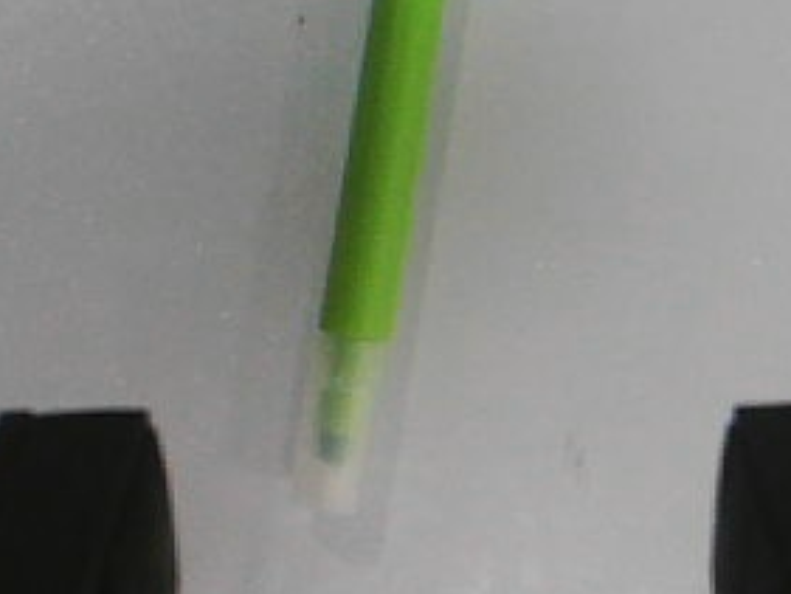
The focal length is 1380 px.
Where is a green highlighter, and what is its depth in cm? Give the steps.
Location: (392, 125)
Edges: (343, 194), (412, 205)
Size in the image = √((412 − 343)² + (205 − 194)²) = 70 px
Actual size ≈ 1.5 cm
Distance = focal length × actual size / size in the image = 1380 × 1.5 / 70 = 29.6 cm
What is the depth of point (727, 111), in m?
0.303
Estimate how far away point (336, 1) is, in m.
0.307
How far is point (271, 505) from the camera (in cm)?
29.1
